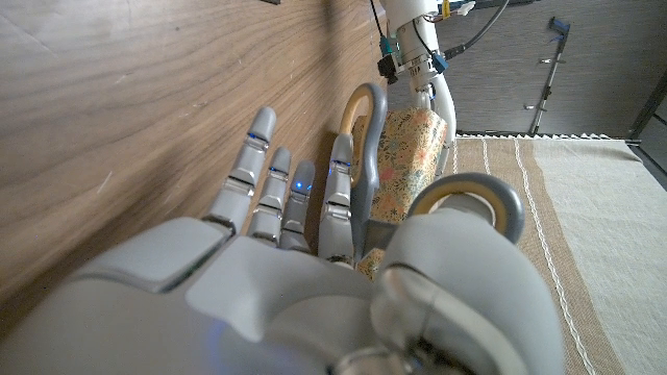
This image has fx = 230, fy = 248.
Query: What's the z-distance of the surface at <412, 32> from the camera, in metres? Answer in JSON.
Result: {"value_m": 0.372}
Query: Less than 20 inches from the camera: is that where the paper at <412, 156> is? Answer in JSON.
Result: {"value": true}
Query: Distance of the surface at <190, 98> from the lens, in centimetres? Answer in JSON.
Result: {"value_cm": 18.8}
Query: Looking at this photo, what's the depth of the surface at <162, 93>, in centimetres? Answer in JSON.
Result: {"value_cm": 16.8}
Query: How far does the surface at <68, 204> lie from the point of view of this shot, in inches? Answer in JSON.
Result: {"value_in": 5.1}
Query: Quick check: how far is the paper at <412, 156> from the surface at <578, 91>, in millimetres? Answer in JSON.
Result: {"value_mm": 2001}
